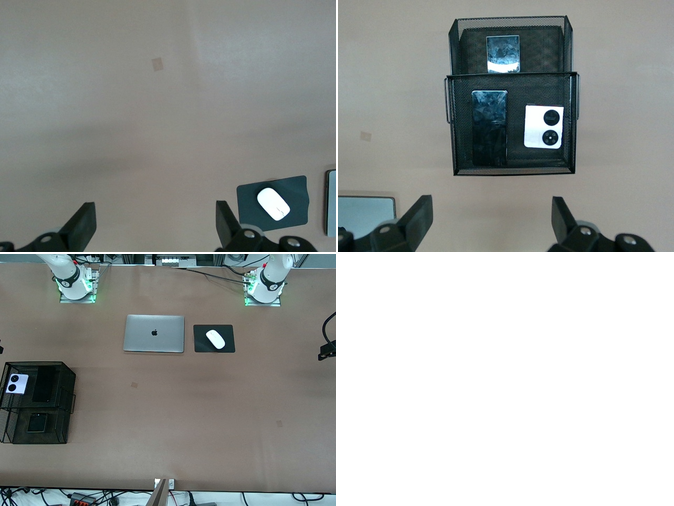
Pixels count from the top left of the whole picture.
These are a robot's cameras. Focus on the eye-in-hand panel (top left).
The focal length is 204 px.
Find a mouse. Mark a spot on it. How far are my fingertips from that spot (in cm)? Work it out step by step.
Where the fingertips would meet: at (156, 205), depth ≈ 16.4 cm
Mouse: at (273, 203), depth ≈ 56.6 cm
Forward = object depth - fingertip depth = 56.6 - 16.4 = 40.2 cm
Right of the fingertips ≈ 30.1 cm
Down from the fingertips ≈ 14.7 cm
Total distance = √(forward² + right² + down²) = √(40.2² + 30.1² + 14.7²) = 52.3 cm
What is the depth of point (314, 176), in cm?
57.9
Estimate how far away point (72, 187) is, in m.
0.547
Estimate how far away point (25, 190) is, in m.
0.542
